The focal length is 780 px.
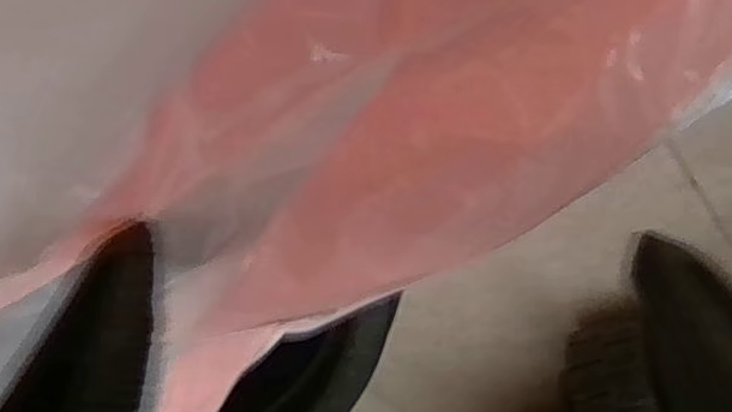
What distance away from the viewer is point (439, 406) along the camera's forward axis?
66.4 centimetres

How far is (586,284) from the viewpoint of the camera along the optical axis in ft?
1.791

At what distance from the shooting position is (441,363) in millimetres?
623

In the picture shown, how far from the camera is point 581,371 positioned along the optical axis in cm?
51.7

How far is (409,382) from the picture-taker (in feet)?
2.106

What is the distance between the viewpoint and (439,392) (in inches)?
25.57

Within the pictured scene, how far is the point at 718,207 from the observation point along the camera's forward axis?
49.3 centimetres
